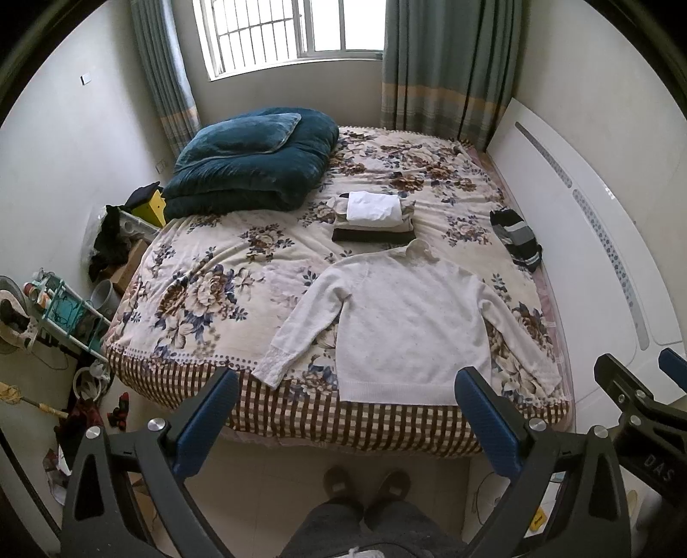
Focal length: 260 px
Is there a teal quilt in this image?

Yes

Estimate the distance from the camera to the floral bedspread seen at 206,274. Report lengths in m. Roughly is fine. Answer 'n/a' if you can't see it.

0.88

what is distance of point 319,252 to the camera
Report lengths in m. Roughly is fine.

0.93

Is the gap between the camera and the white sweater seen at 411,317 smaller than 0.43 m? Answer 'n/a' if you can't see it.

No

Straight-line distance, point 392,465 to point 174,253 in m? Roughly is fine.

1.30

